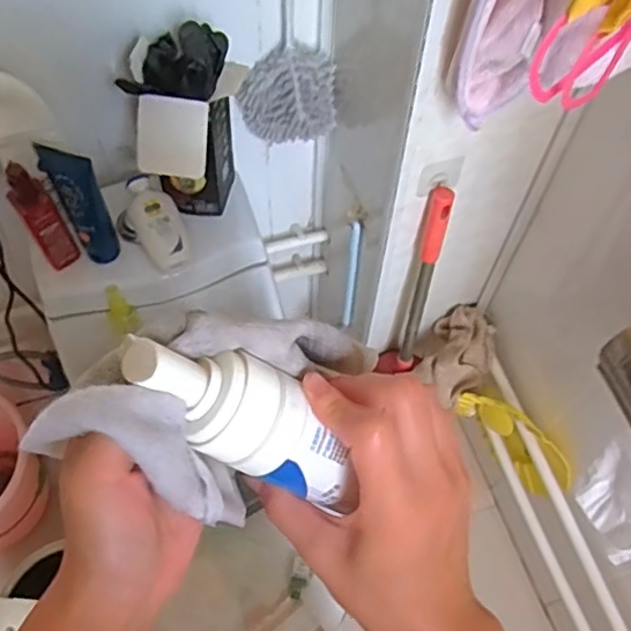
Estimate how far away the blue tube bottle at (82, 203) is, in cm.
84.3
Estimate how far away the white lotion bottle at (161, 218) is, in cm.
90.6
